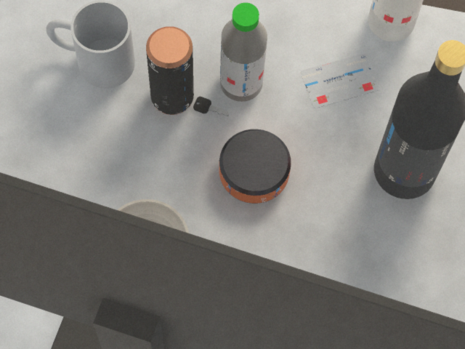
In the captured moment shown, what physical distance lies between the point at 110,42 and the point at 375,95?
0.338 metres

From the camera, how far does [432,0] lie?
2090 mm

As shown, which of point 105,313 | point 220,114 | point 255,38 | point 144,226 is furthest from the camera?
point 220,114

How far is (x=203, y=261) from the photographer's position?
882 millimetres

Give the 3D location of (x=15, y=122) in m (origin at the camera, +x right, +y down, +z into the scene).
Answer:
(-0.265, -0.063, 1.447)

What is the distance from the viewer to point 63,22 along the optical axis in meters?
1.406

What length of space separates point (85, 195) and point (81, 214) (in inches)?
21.39

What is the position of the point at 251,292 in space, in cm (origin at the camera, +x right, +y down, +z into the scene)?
(1.4, 9.1, 91.6)

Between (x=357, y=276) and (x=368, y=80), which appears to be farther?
(x=368, y=80)

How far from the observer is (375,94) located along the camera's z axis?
1472 millimetres

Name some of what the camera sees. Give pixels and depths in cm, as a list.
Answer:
- key (207,107): 145.7 cm
- bottle (243,54): 135.1 cm

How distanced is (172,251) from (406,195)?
1.919 ft

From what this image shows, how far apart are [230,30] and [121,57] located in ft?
0.489

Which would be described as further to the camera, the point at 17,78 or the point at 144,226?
the point at 17,78

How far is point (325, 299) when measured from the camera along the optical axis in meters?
0.869

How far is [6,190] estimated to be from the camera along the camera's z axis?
883 mm

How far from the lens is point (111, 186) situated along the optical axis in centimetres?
141.9

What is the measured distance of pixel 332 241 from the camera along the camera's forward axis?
4.590ft
